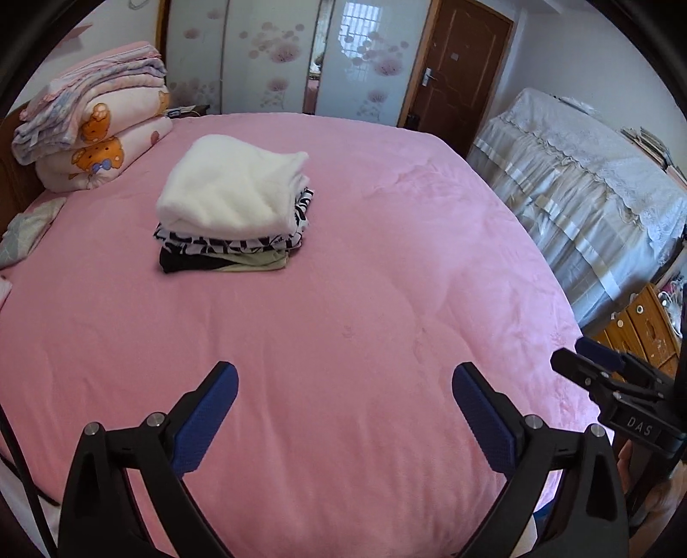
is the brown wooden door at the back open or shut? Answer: Shut
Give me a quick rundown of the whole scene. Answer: It's a bedroom with a large bed covered in a pink sheet, with a stack of folded fabric topped by a fluffy white piece on it and more folded bedding at the left edge. Behind it are frosted panels with a floral pattern and a brown wooden door, and on the right is something draped in a pale ruffled, lacy cover beside wooden drawers. Black gripper jaws with blue pads reach in from the bottom, and another similar gripper shows at the right edge.
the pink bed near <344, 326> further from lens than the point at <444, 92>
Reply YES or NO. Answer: NO
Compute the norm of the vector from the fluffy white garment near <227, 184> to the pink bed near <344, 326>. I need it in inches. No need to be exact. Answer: Approx. 13 in
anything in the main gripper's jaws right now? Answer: No, they're empty
